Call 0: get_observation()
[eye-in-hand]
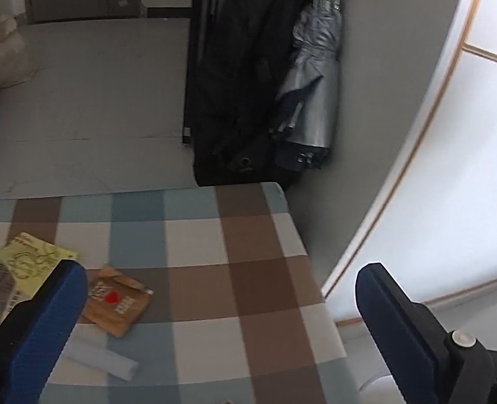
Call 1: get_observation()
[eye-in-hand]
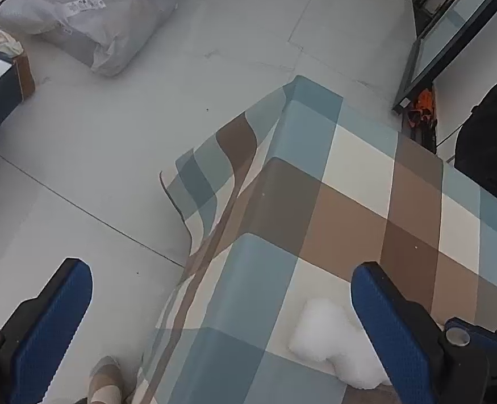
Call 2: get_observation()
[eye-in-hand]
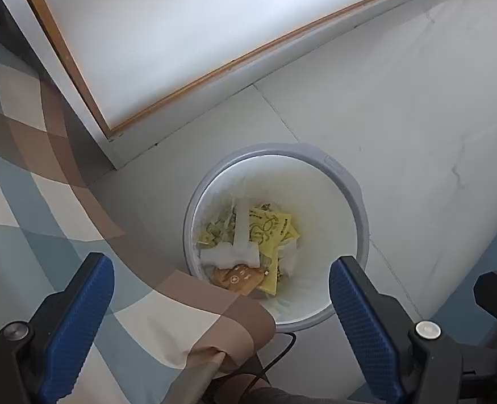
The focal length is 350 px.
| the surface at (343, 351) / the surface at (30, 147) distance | 53.7 cm |
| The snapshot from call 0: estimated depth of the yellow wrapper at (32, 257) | 31.2 cm |
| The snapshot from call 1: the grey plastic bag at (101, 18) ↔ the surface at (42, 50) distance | 19.7 cm |
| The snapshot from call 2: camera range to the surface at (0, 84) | 25.3 cm |
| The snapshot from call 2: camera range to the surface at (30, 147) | 25.7 cm |
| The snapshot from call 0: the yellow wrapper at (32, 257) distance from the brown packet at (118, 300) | 10.4 cm |
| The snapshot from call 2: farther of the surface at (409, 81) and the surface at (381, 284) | the surface at (409, 81) |
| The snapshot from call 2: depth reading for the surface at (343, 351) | 53.9 cm |
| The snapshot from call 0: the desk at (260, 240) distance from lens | 39.8 cm |
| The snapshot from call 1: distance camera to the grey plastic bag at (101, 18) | 64.0 cm |
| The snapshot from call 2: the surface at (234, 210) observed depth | 52.7 cm |
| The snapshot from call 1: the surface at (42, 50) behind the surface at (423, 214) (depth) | 41.4 cm |
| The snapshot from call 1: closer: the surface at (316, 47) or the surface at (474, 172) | the surface at (474, 172) |
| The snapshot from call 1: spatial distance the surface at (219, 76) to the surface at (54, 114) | 42.0 cm |
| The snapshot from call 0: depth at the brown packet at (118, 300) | 31.2 cm |
